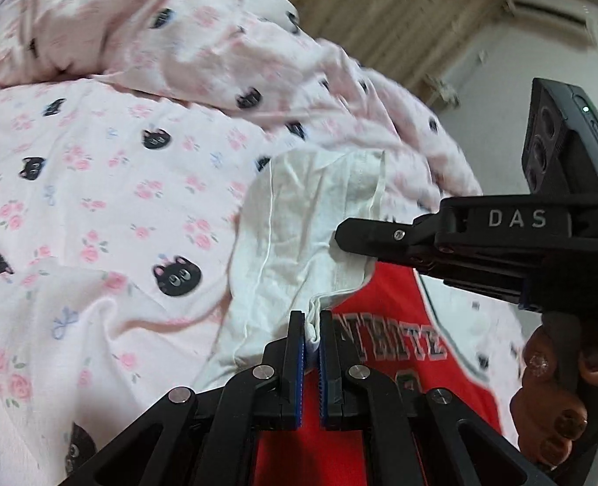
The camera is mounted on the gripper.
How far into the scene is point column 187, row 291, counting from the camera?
15.6 centimetres
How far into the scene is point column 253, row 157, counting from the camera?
28.2 centimetres
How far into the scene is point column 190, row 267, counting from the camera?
16.8 centimetres
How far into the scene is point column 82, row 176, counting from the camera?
16.1 centimetres
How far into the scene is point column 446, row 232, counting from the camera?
8.4 centimetres
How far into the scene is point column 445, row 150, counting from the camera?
47.3 centimetres
